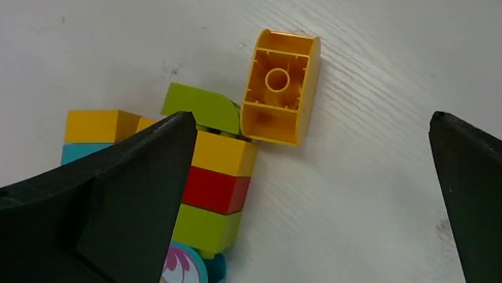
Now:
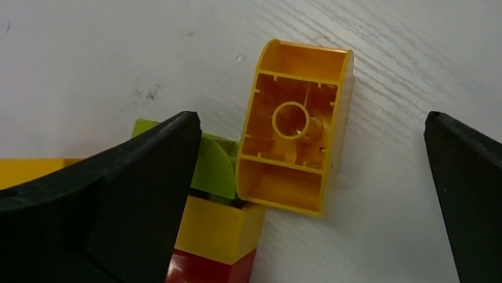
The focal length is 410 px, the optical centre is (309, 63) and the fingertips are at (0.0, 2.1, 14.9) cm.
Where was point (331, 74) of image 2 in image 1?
[304, 50]
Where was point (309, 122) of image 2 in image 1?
[289, 81]
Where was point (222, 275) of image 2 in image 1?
[229, 184]
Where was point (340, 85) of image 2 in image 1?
[310, 57]
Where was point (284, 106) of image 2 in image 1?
[273, 71]
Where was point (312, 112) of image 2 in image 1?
[291, 74]
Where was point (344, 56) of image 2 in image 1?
[313, 40]
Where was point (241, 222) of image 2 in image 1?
[243, 147]
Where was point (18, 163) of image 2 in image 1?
[84, 113]
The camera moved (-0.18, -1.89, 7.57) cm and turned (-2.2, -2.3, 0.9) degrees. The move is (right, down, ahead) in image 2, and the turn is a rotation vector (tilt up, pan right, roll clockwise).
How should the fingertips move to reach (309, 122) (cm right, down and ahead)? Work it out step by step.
Same point in image 1: (289, 81)
Lens distortion: small
Without the rotation = (289, 81) rotated by (2.2, 2.3, -0.9) degrees = (306, 65)
Disparity in y = 65 − 122 = -57 px
Pixels from centre = 65 − 63 = 2 px
Depth = (focal length × move down − pixels from centre × move ahead) / disparity = (410 × (-1.89) − 2 × 7.57) / (-57) = (-774.9 − 15.14) / (-57) = -790.04 / (-57) = 13.9 cm
Right of the camera = (x − centre x) × depth / focal length = (309 − 309) × 13.9 / 410 = 0.0 cm
Down from the camera = (y − centre y) × depth / focal length = (122 − 63) × 13.9 / 410 = 2.0 cm
Offset = (right, down, depth) − fingertips = (0.0, 2.0, 13.9) − (0.0, 2.1, 14.9) = (0.0, -0.1, -1.0) cm
Between the fingers? yes
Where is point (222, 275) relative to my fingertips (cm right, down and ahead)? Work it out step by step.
Same point in image 1: (229, 184)
Lens distortion: small
Without the rotation = (229, 184) rotated by (2.2, 2.3, -0.9) degrees = (248, 167)
Disparity in y = 167 − 275 = -108 px
Pixels from centre = 167 − 63 = 104 px
Depth = (focal length × move down − pixels from centre × move ahead) / disparity = (410 × (-1.89) − 104 × 7.57) / (-108) = (-774.9 − 787.28) / (-108) = -1562.18 / (-108) = 14.5 cm
Right of the camera = (x − centre x) × depth / focal length = (222 − 309) × 14.5 / 410 = -3.1 cm
Down from the camera = (y − centre y) × depth / focal length = (275 − 63) × 14.5 / 410 = 7.5 cm
Offset = (right, down, depth) − fingertips = (-3.1, 7.5, 14.5) − (0.0, 2.1, 14.9) = (-3.1, 5.4, -0.4) cm
Between the fingers? no
